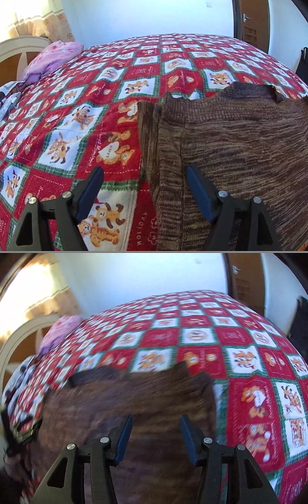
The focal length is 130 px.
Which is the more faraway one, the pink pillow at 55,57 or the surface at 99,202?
The pink pillow at 55,57 is more distant.

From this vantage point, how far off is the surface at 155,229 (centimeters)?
8.8 centimeters from the camera.

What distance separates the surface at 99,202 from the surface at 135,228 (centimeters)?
About 4.7 centimeters.

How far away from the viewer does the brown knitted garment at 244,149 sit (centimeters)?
It's roughly 11.7 centimeters from the lens.

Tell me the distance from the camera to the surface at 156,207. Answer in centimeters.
Around 9.2 centimeters.

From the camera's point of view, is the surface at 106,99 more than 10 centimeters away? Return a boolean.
True

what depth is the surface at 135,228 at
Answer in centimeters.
About 9.0 centimeters.

